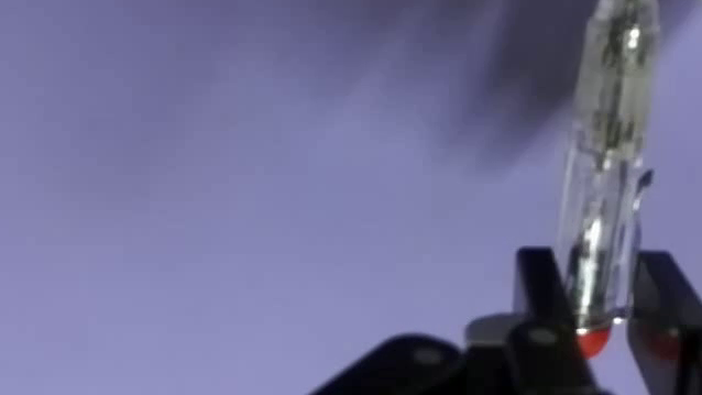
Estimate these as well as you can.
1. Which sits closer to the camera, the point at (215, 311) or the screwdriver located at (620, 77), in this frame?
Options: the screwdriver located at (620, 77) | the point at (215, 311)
the screwdriver located at (620, 77)
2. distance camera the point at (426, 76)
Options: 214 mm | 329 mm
214 mm
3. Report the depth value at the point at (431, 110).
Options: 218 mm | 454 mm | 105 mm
218 mm
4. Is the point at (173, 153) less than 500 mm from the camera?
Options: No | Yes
Yes
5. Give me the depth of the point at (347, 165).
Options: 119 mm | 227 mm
227 mm
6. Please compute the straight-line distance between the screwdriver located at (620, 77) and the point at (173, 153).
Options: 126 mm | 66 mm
126 mm
